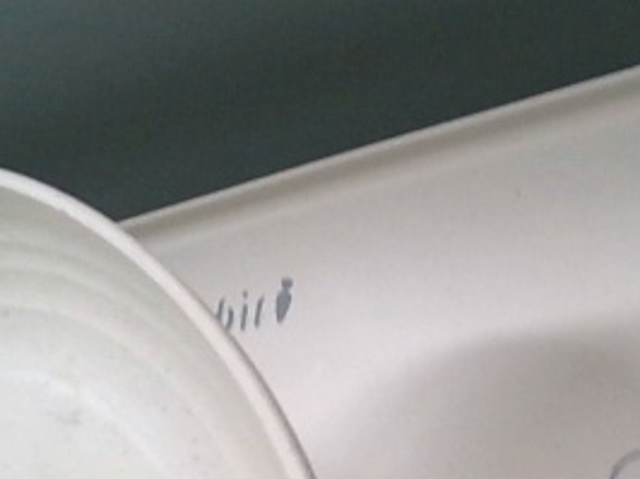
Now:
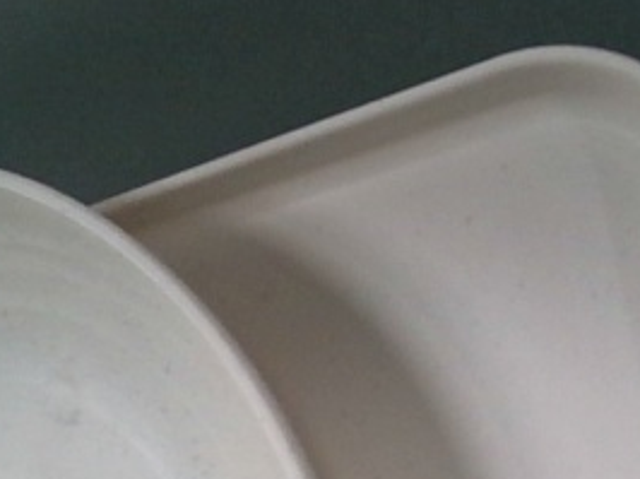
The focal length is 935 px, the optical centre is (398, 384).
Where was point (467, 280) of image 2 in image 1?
[639, 188]
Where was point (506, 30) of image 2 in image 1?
out of view
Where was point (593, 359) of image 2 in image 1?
out of view
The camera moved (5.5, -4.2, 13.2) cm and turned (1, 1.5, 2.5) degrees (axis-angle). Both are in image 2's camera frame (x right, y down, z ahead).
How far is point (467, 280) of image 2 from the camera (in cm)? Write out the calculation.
Match in image 1: (639, 188)
Lens distortion: small
With the camera's turn undone = (639, 188) rotated by (-1, -1.5, -2.5) degrees = (604, 196)
Disparity in x = 604 - 467 = 137 px
Pixels from centre = 604 - 398 = 206 px
Depth = (focal length * move right - pixels from centre * move ahead) / disparity = (935 * 5.5 - 206 * 13.2) / 137 = (5142.5 - 2719.2) / 137 = 2423.3 / 137 = 17.7 cm
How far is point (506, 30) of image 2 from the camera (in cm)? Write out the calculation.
Match in image 1: out of view, so can't triangulate
Depth ~ 17.7 cm
